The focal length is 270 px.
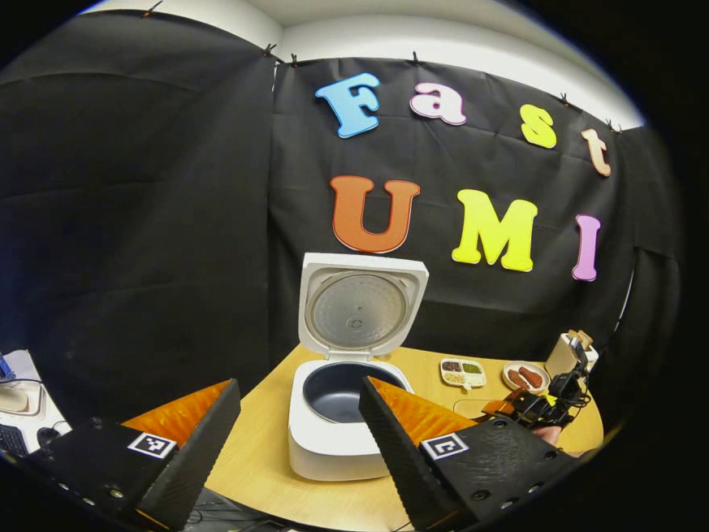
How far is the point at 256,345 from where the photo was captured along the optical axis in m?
0.913

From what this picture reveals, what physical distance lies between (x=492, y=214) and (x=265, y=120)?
0.901 metres

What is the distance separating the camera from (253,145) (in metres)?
0.769

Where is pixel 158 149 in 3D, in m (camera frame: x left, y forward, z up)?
(0.503, 0.475, 0.366)

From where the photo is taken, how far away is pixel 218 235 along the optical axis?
0.719 metres

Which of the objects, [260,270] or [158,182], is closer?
[158,182]

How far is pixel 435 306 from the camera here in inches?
33.99

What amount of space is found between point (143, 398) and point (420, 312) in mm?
987

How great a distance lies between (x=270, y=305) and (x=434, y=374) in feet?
2.176

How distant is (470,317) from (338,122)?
3.081 ft

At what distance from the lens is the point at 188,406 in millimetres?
87

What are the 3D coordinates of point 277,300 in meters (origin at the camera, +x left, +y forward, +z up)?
(0.295, 0.955, -0.150)

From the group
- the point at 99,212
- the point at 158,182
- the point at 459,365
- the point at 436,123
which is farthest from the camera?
the point at 436,123

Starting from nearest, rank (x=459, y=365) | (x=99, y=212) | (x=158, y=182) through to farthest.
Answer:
(x=99, y=212), (x=158, y=182), (x=459, y=365)

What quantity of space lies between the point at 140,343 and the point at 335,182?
0.867m

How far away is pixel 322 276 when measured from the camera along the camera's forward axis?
16.85 inches

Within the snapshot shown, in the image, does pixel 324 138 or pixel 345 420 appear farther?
pixel 324 138

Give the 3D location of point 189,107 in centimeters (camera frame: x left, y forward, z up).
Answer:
(45.7, 51.0, 55.0)

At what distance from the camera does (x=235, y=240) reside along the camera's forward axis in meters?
0.778

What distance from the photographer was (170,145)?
1.650 feet

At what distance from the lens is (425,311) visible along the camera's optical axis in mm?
871

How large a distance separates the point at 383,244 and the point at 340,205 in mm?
212

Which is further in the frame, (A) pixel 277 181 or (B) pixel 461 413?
(A) pixel 277 181
